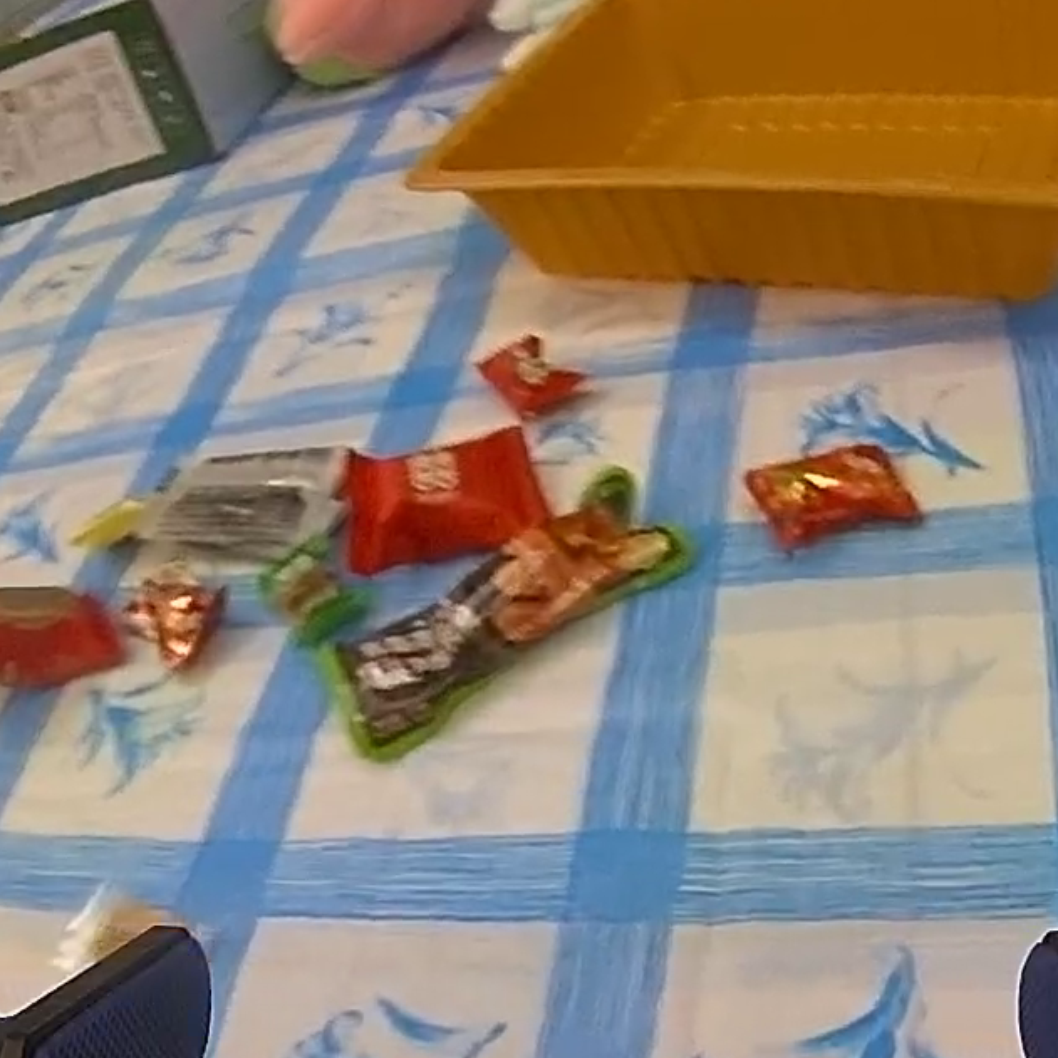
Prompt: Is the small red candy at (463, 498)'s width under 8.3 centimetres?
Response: yes

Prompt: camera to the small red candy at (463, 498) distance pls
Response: 39.9 centimetres

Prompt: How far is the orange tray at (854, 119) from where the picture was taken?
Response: 54.2 centimetres

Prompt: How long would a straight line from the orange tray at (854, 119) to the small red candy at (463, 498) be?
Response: 29.1 centimetres

